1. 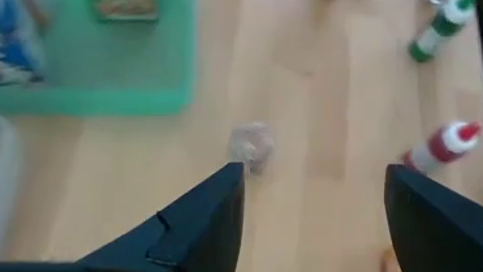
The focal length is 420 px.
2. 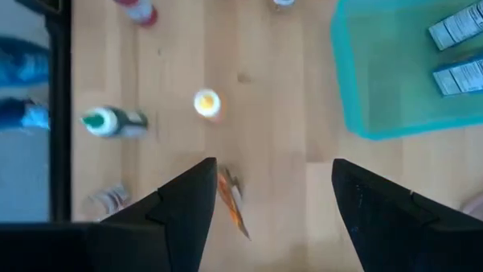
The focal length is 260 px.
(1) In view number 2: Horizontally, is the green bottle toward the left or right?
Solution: Left.
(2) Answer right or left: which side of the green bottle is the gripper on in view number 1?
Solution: Left.
